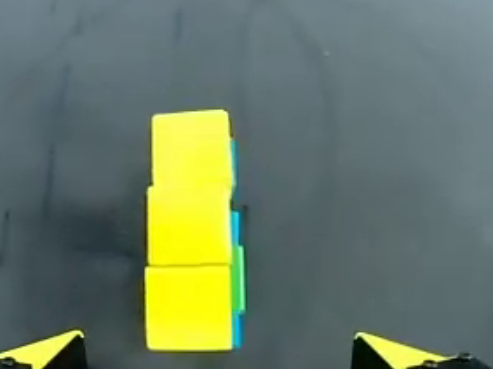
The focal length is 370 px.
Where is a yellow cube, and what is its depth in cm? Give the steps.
Position in the image: (190, 314)
Opposite edges: (145, 308), (232, 308)
Span in pixels = 232 − 145 = 87 px
Physical span ≈ 3.1 cm
Distance = focal length × physical span ÷ span in pixels = 370 × 3.1 ÷ 87 = 13.2 cm
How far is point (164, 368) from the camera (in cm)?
20.6
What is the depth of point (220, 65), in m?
0.252
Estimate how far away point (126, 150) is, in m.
0.238
